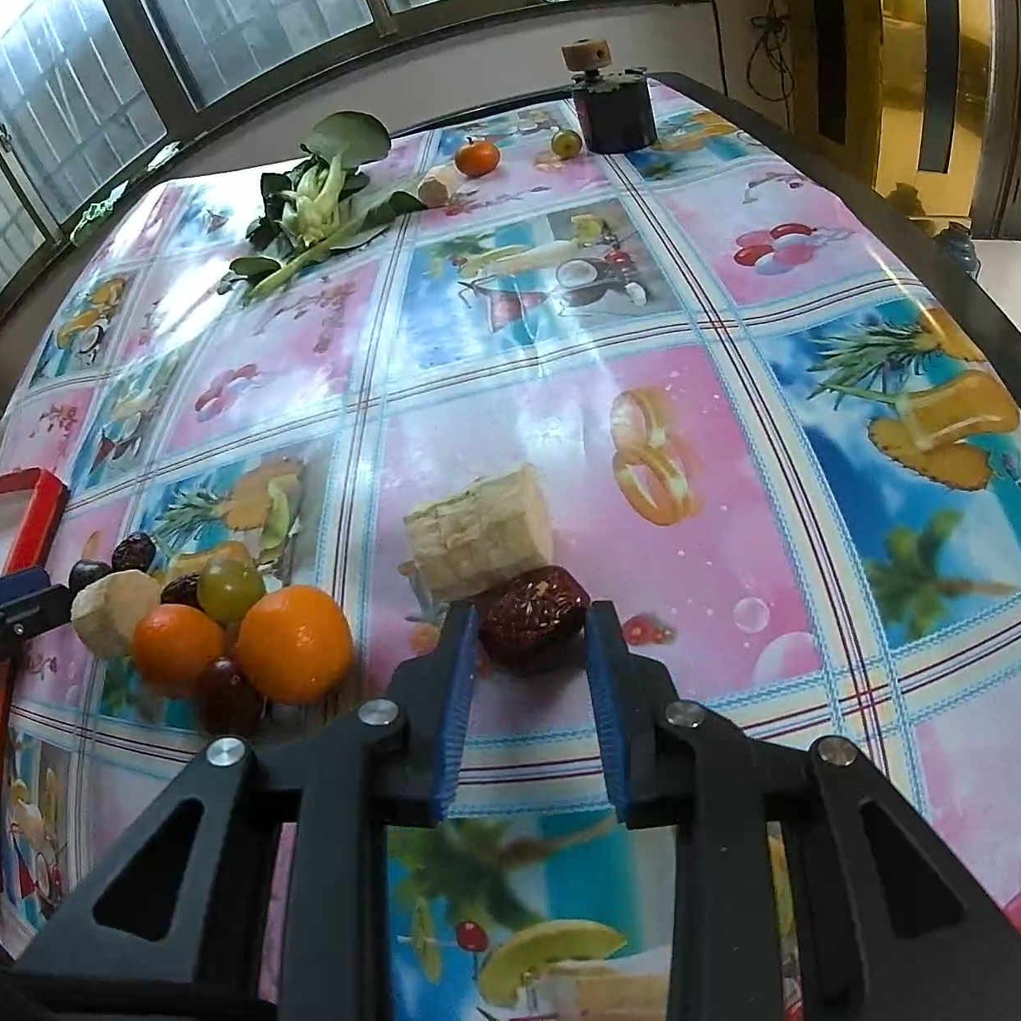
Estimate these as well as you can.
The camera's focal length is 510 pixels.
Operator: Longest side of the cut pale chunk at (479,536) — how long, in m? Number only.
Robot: 0.039
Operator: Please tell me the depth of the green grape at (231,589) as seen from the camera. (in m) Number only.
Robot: 0.146
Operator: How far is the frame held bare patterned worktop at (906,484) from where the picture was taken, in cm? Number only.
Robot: 12.7
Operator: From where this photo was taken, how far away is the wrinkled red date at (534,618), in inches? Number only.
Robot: 4.8
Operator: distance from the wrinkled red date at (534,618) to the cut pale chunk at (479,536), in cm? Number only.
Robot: 2.5
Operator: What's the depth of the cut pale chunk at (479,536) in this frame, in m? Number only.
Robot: 0.128
